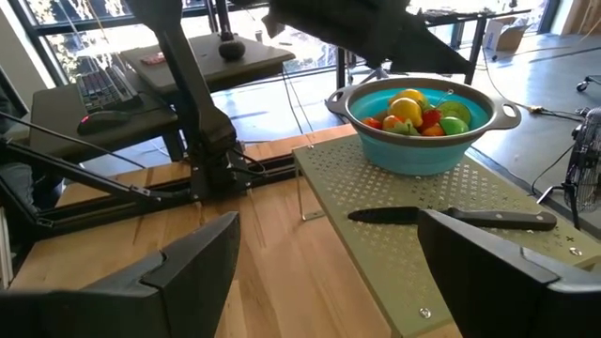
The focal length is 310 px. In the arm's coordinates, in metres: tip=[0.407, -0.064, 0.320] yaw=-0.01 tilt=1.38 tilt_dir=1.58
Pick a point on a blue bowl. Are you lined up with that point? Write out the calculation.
Blue bowl: at (420, 141)
Going straight down, the gripper lands: below the picture
Gap right in the picture ≈ 0.105 m
Gap up in the picture ≈ 0.220 m
Picture right, in the arm's axes = (cos(yaw), sin(yaw)) = (cos(-0.01), sin(-0.01)) = (1.000, -0.010)
Picture up, in the arm's axes = (-sin(yaw), cos(yaw)) = (0.010, 1.000)
Move = gap right · picture right + gap up · picture up = 0.105 · (1.000, -0.010) + 0.220 · (0.010, 1.000) = (0.107, 0.219) m
New position = tip + move = (0.407, -0.064) + (0.107, 0.219) = (0.514, 0.155) m
Distance to move = √(0.107² + 0.219²) = 0.244 m
Lined up (within 0.02 m)? 0.244 ≥ 0.02, so no
